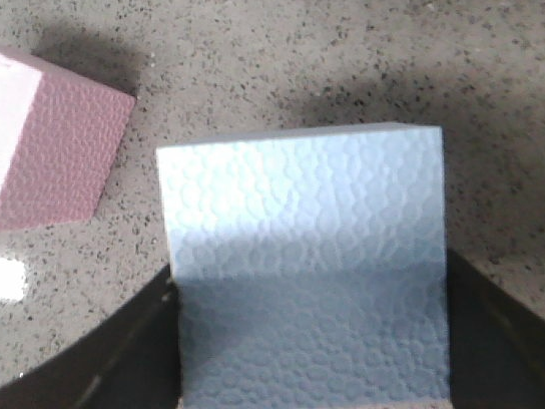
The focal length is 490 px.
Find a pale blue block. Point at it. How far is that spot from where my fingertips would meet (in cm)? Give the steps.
Where the fingertips would meet: at (321, 292), depth ≈ 11.7 cm
Pale blue block: at (306, 233), depth ≈ 10.6 cm
Ahead = object depth - fingertip depth = 10.6 - 11.7 = -1.1 cm
Right of the fingertips ≈ -0.4 cm
Down from the fingertips ≈ -1.6 cm
Straight-line distance = √(ahead² + right² + down²) = √((-1.1)² + (-0.4)² + (-1.6)²) = 2.0 cm
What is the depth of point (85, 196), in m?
0.217
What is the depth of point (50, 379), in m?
0.070
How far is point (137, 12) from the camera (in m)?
0.229
